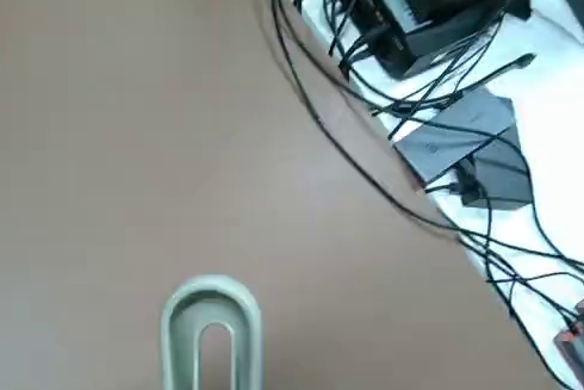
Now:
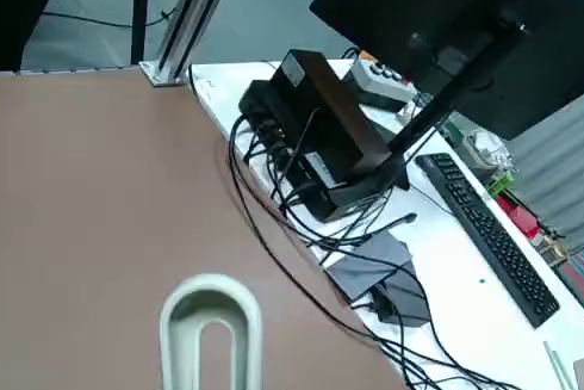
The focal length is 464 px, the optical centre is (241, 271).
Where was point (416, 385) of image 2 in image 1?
[501, 283]
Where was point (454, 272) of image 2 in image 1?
[578, 132]
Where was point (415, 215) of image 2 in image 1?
[532, 56]
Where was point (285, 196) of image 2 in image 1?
[347, 49]
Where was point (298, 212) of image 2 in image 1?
[364, 70]
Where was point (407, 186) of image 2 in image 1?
[526, 13]
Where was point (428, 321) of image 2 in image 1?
[529, 203]
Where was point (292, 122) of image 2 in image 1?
out of view
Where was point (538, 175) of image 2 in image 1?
out of view
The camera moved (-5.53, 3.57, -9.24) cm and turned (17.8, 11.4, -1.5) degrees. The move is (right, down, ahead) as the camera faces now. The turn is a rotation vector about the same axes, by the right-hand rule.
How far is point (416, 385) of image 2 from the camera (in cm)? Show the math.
In image 1: (501, 283)
Lens distortion: small
Corrected for the turn = (501, 283) rotated by (-17.8, -11.4, 1.5) degrees = (399, 432)
Disparity in y = 432 - 385 = 47 px
Pixels from centre = 432 - 271 = 161 px
Depth = (focal length · move down - pixels from centre · move ahead) / disparity = (464 · 3.57 - 161 · (-9.24)) / 47 = (1656.48 - (-1487.64)) / 47 = 3144.12 / 47 = 66.9 cm
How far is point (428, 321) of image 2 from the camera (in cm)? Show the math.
In image 1: (529, 203)
Lens distortion: small
Corrected for the turn = (529, 203) rotated by (-17.8, -11.4, 1.5) degrees = (414, 354)
Disparity in y = 354 - 321 = 33 px
Pixels from centre = 354 - 271 = 83 px
Depth = (focal length · move down - pixels from centre · move ahead) / disparity = (464 · 3.57 - 83 · (-9.24)) / 33 = (1656.48 - (-766.92)) / 33 = 2423.4 / 33 = 73.4 cm
